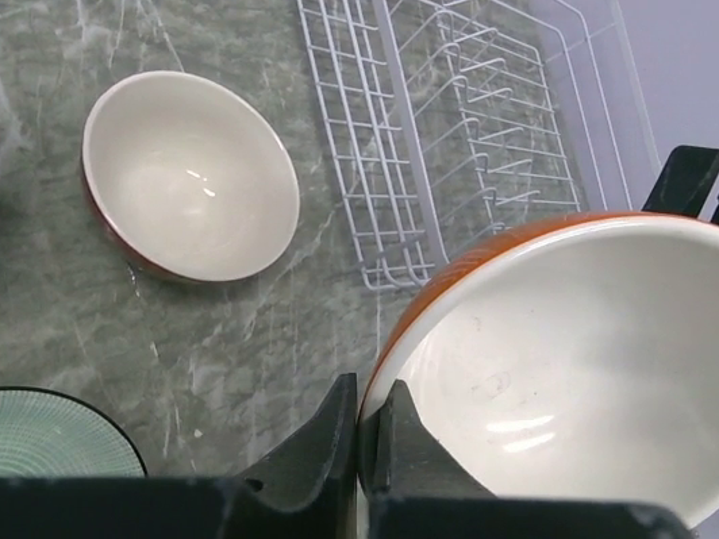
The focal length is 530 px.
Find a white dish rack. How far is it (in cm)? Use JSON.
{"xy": [466, 133], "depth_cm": 55.3}
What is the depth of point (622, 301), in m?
0.155
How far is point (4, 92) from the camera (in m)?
0.281
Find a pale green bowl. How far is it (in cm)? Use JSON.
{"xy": [25, 431], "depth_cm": 25.5}
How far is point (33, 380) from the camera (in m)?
0.267
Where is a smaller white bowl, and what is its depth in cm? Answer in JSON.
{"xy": [189, 177], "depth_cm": 32.7}
